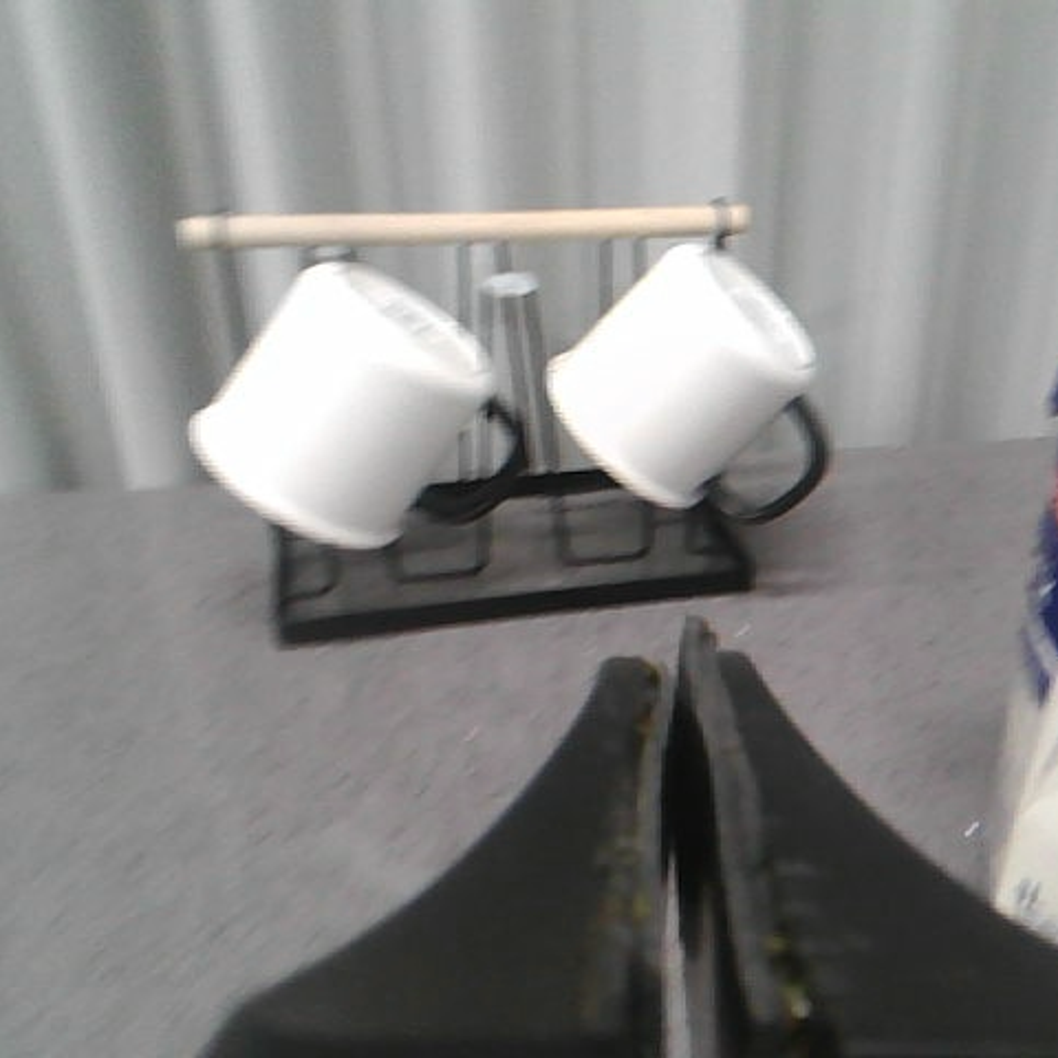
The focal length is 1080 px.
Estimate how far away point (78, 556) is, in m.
0.555
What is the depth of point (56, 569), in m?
0.544
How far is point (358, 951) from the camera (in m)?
0.064
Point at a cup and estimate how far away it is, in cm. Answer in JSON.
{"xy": [327, 430], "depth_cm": 42.1}
